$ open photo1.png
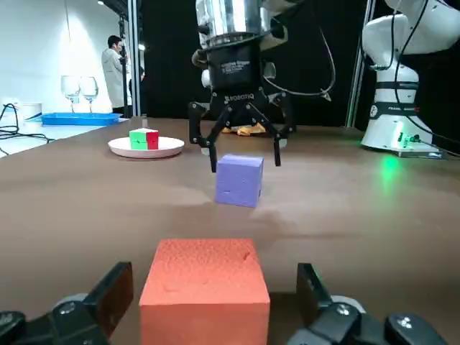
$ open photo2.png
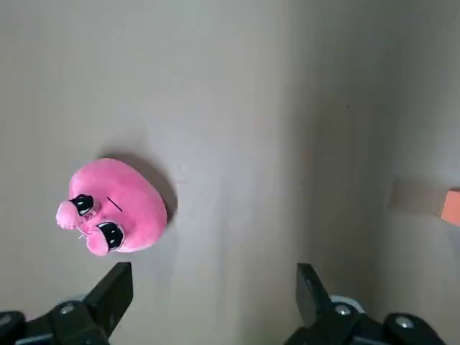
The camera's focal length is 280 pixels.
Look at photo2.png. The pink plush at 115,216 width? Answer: 19.5 cm
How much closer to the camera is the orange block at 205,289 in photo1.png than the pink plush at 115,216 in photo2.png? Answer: 33.3 cm
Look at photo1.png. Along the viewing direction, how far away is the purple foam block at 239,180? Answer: 39.0 cm
